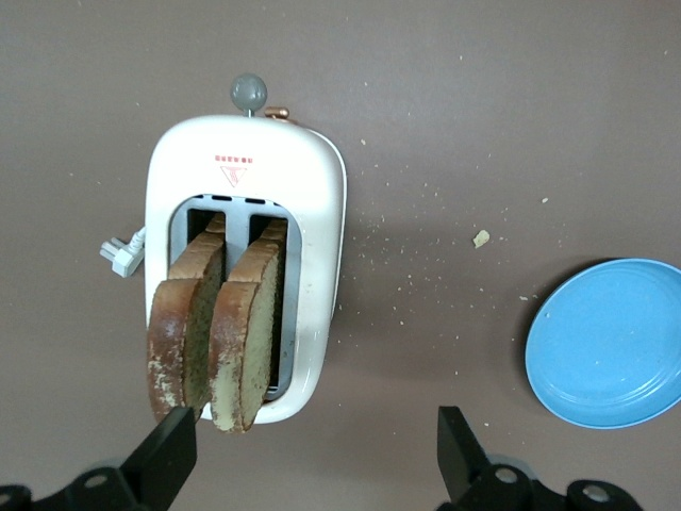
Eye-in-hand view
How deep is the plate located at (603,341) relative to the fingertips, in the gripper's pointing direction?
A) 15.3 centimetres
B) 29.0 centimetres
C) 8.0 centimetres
B)
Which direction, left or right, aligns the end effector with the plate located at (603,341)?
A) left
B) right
B)
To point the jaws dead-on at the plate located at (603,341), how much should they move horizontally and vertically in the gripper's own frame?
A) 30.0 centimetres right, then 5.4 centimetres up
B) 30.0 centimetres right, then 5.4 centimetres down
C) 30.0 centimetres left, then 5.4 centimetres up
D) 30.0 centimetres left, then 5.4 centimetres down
B)
